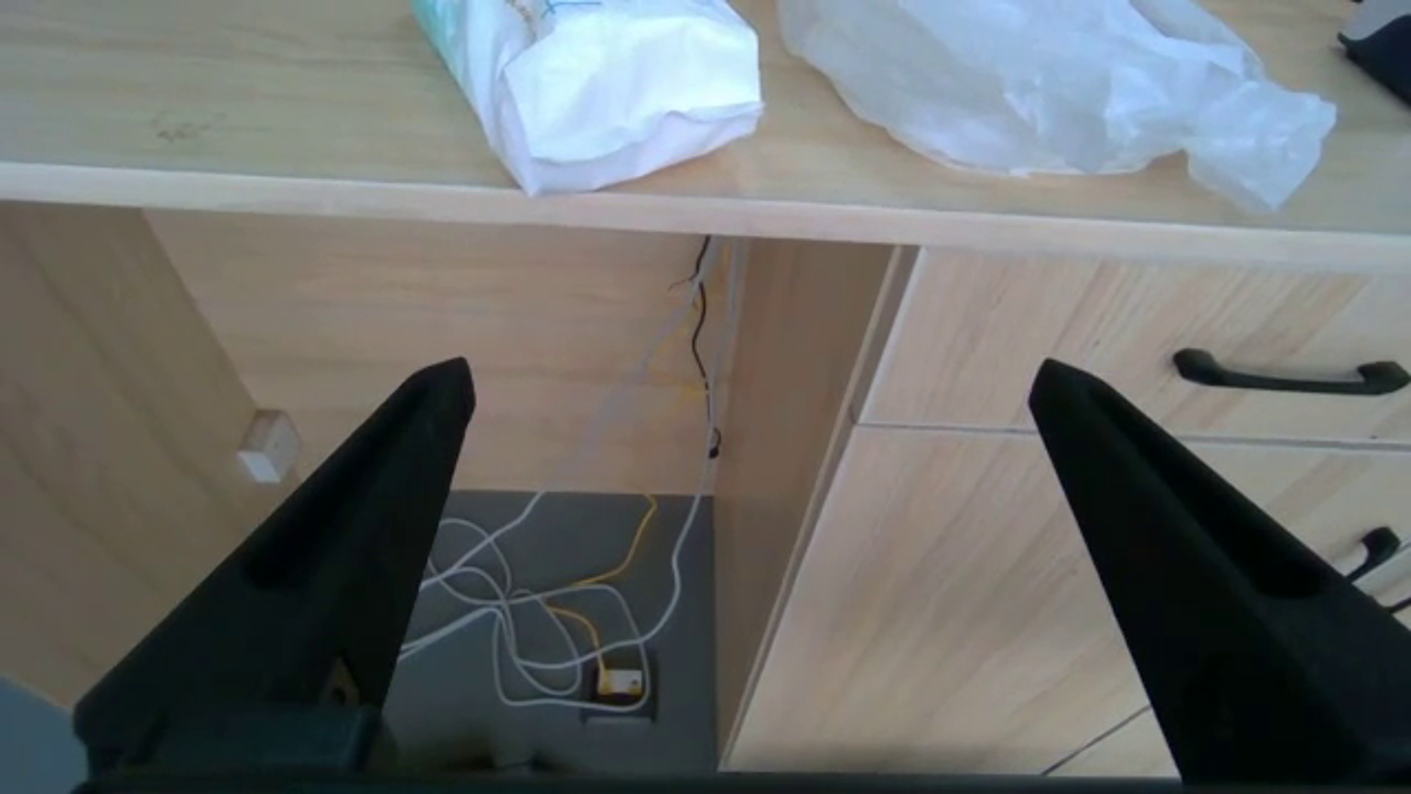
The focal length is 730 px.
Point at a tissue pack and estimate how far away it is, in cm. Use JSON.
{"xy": [596, 78], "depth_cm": 28.2}
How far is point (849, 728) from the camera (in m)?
0.863
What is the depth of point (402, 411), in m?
0.109
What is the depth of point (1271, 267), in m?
0.337
